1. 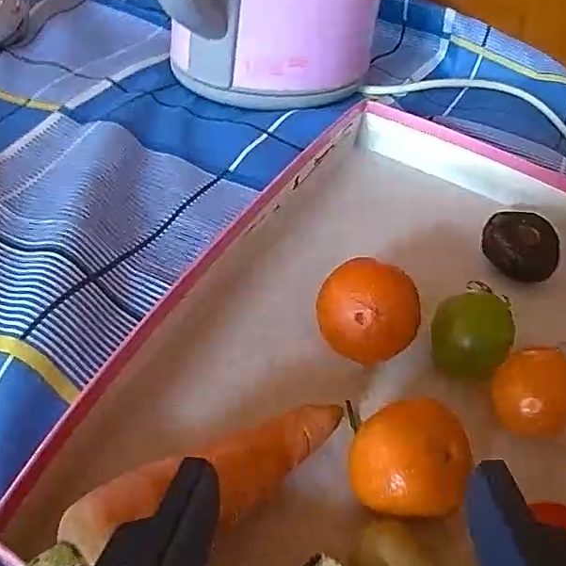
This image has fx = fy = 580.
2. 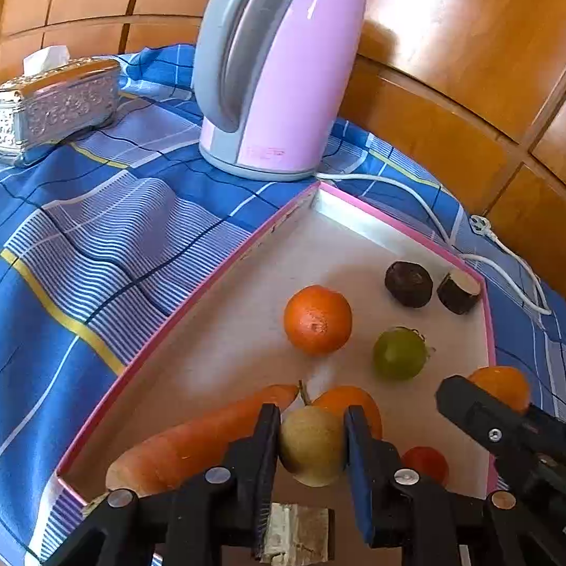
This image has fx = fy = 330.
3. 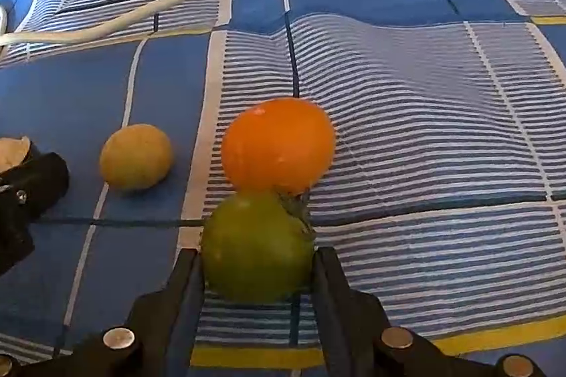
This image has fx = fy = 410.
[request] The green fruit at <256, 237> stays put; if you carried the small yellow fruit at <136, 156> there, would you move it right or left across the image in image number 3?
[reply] Right.
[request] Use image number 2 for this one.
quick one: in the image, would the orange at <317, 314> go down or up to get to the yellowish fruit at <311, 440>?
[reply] Down.
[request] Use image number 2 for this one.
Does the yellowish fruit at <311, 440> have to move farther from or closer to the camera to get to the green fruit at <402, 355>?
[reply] Farther.
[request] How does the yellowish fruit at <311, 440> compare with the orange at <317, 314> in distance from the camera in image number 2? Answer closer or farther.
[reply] Closer.
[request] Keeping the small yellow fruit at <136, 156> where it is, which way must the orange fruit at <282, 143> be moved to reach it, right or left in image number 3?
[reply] Left.
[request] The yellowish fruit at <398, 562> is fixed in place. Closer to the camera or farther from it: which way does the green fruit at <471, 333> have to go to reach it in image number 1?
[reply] Closer.
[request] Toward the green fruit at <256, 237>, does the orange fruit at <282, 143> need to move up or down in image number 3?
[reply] Down.
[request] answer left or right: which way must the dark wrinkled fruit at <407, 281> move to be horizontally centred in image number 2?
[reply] Left.
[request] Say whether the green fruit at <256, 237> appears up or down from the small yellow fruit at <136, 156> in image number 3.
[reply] Down.
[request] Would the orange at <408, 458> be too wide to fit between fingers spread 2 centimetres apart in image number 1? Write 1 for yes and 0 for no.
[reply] 1
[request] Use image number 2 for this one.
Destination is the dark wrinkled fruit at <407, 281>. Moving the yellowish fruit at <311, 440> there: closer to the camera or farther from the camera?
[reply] Farther.
